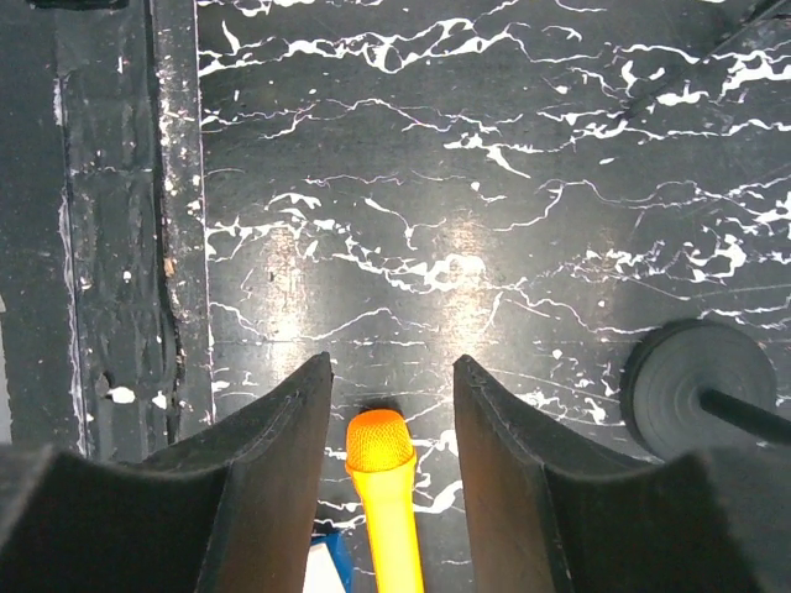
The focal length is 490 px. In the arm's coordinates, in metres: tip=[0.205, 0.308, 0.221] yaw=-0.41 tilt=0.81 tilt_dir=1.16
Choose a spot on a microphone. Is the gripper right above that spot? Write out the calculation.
Microphone: at (380, 451)
Going straight down, the gripper lands at: (393, 313)
Offset right in the image ≈ -0.008 m
Offset up in the image ≈ -0.089 m
Image right, in the arm's axes = (cos(yaw), sin(yaw)) = (cos(-0.41), sin(-0.41)) = (0.917, -0.399)
Image up, in the arm's axes = (-sin(yaw), cos(yaw)) = (0.399, 0.917)
Move = offset right × image right + offset up × image up = -0.008 × (0.917, -0.399) + (-0.089) × (0.399, 0.917) = (-0.043, -0.078) m
Target = tip + move = (0.205, 0.308) + (-0.043, -0.078) = (0.162, 0.230) m
Length of the move = √((-0.043)² + (-0.078)²) = 0.089 m
Lined up (within 0.02 m)? 0.089 ≥ 0.02, so no
